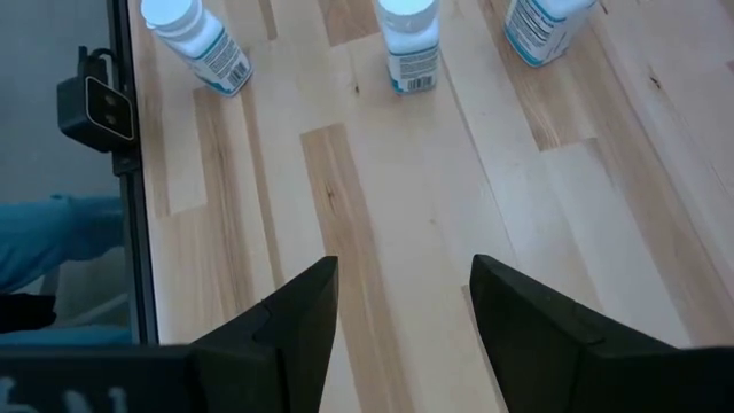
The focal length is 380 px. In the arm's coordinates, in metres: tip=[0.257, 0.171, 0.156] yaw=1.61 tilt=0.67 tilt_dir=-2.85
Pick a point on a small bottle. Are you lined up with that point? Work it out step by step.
Small bottle: at (544, 22)
Where the gripper would land if lowered straight down: (430, 299)
Error right in the picture ~ 0.087 m
Error up in the picture ~ 0.183 m
Picture right, in the arm's axes = (cos(yaw), sin(yaw)) = (cos(1.61), sin(1.61)) = (-0.039, 0.999)
Picture up, in the arm's axes = (-sin(yaw), cos(yaw)) = (-0.999, -0.039)
Move = error right * picture right + error up * picture up = 0.087 * (-0.039, 0.999) + 0.183 * (-0.999, -0.039) = (-0.186, 0.080) m
Target = tip + move = (0.257, 0.171) + (-0.186, 0.080) = (0.071, 0.251) m
Distance to move = sqrt((-0.186)**2 + 0.080**2) = 0.202 m
Lined up (within 0.02 m)? 0.202 >= 0.02, so no
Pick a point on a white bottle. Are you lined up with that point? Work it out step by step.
White bottle: at (404, 30)
Where the gripper would land if lowered straight down: (430, 299)
Error right in the picture ~ -0.006 m
Error up in the picture ~ 0.166 m
Picture right, in the arm's axes = (cos(yaw), sin(yaw)) = (cos(1.61), sin(1.61)) = (-0.039, 0.999)
Picture up, in the arm's axes = (-sin(yaw), cos(yaw)) = (-0.999, -0.039)
Move = error right * picture right + error up * picture up = -0.006 * (-0.039, 0.999) + 0.166 * (-0.999, -0.039) = (-0.166, -0.012) m
Target = tip + move = (0.257, 0.171) + (-0.166, -0.012) = (0.091, 0.159) m
Distance to move = sqrt((-0.166)**2 + (-0.012)**2) = 0.166 m
Lined up (within 0.02 m)? 0.166 >= 0.02, so no
